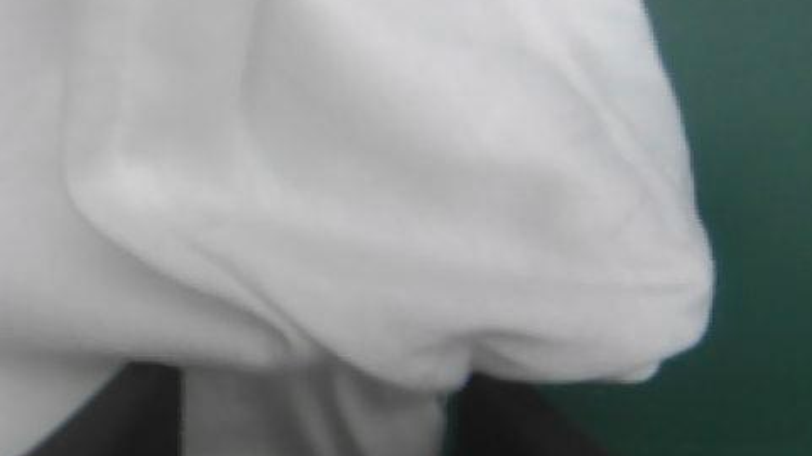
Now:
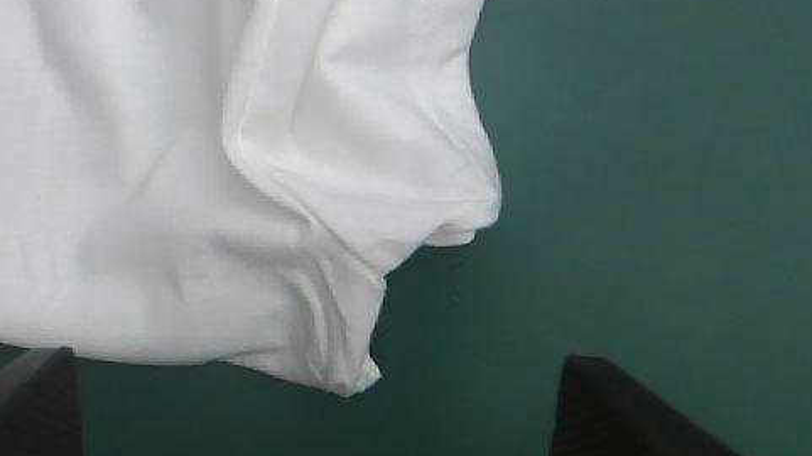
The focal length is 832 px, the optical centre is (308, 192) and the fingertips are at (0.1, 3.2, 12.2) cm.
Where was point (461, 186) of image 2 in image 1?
[634, 256]
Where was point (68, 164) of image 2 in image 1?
out of view
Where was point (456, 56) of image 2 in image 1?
out of view
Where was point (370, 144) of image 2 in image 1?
[415, 160]
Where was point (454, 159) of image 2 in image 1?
[619, 190]
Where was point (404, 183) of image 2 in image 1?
[501, 241]
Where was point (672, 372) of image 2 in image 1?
out of view
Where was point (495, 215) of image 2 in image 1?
[704, 320]
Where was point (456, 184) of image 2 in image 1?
[623, 253]
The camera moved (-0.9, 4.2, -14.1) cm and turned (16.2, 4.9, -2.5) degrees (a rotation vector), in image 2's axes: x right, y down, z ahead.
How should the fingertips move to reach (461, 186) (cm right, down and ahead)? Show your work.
Same point in image 1: (634, 256)
Lens distortion: small
Corrected for the turn = (634, 256) rotated by (-16.2, -4.9, 2.5) degrees = (564, 513)
Parallax in y = 513 - 186 = 327 px
Pixels from centre = 513 - 192 = 321 px
Depth = (focal length * move down - pixels from centre * move ahead) / parallax = (832 * 4.2 - 321 * (-14.1)) / 327 = (3494.4 - (-4526.1)) / 327 = 8020.5 / 327 = 24.5 cm
Right of the camera = (x - centre x) * depth / focal length = (461 - 308) * 24.5 / 832 = 4.5 cm
Down from the camera = (y - centre y) * depth / focal length = (186 - 192) * 24.5 / 832 = -0.2 cm
Offset = (right, down, depth) - fingertips = (4.5, -0.2, 24.5) - (0.1, 3.2, 12.2) = (4.4, -3.4, 12.3) cm
Is that point where the fingertips would close? no
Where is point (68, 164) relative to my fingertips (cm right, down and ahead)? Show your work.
Same point in image 1: out of view, so can't triangulate
Estimated depth ~ 27.4 cm
Right of the camera = (x - centre x) * depth / focal length = (68 - 308) * 27.4 / 832 = -7.9 cm
Down from the camera = (y - centre y) * depth / focal length = (164 - 192) * 27.4 / 832 = -0.9 cm
Offset = (right, down, depth) - fingertips = (-7.9, -0.9, 27.4) - (0.1, 3.2, 12.2) = (-8.0, -4.1, 15.2) cm
Is that point where the fingertips would close? no
